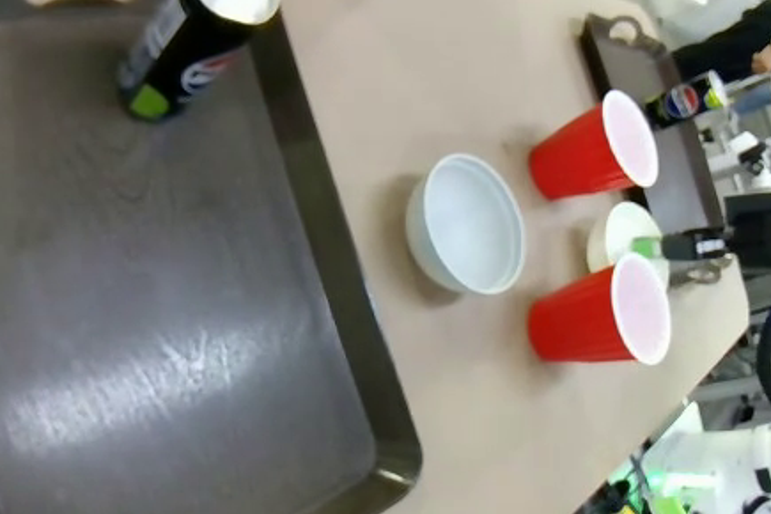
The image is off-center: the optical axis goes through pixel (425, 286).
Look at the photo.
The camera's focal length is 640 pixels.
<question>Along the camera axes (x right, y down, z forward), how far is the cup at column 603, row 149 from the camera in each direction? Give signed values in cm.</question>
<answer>(16.4, -12.6, 56.7)</answer>
